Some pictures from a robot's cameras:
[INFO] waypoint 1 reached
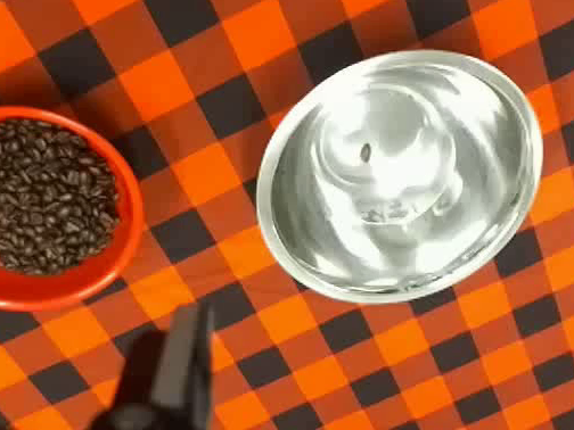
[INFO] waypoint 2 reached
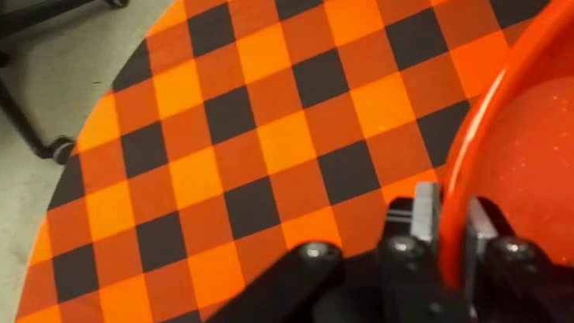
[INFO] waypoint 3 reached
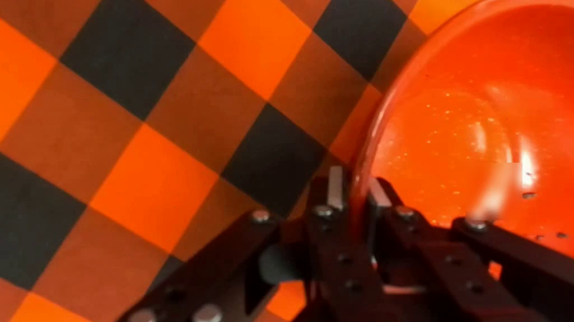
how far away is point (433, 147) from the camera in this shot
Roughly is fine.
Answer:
The camera is 211 millimetres from point (433, 147).
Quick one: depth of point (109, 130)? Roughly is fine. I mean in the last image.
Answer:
That's 164 millimetres.
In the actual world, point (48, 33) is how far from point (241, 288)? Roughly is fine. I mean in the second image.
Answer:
Close to 1297 millimetres.
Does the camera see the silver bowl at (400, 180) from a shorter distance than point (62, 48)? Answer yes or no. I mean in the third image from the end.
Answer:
no
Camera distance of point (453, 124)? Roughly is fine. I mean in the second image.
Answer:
Roughly 413 millimetres.
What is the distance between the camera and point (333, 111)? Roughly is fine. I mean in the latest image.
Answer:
It's 201 millimetres away.
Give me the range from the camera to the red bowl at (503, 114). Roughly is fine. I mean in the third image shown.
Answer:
It's roughly 215 millimetres from the lens.
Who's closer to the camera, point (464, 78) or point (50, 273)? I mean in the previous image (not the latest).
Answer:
Point (464, 78), I think.
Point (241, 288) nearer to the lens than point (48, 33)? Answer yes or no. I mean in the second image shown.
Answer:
yes
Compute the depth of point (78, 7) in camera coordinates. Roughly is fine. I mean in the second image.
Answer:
Somewhere near 1512 millimetres.
